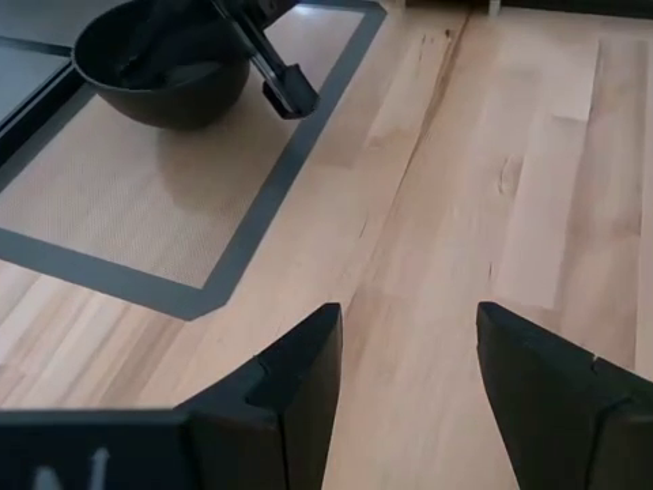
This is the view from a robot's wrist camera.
I'd like the distance from the camera to pixel [562, 37]. Reply in plain English. Answer: Pixel [562, 37] lies at roughly 426 millimetres from the camera.
How much is the distance from pixel [19, 313] to pixel [274, 119]? Reply in plain English. Answer: The vector from pixel [19, 313] to pixel [274, 119] has a length of 265 millimetres.
i need the depth for pixel [240, 172]
Reply in plain English. Answer: By my estimate, pixel [240, 172] is 402 millimetres from the camera.
Camera distance of pixel [259, 136]? Reply in plain English. Answer: Seen from the camera, pixel [259, 136] lies at a depth of 423 millimetres.
For this image, determine the depth of pixel [19, 313]. Reply in plain English. Answer: From the lens, pixel [19, 313] is about 363 millimetres away.
I'd like the distance from the camera to pixel [274, 119]. Reply in plain English. Answer: Pixel [274, 119] sits 433 millimetres from the camera.
What is the distance between the camera and pixel [645, 252]? Reply in plain English. Answer: The distance from the camera to pixel [645, 252] comes out to 289 millimetres.
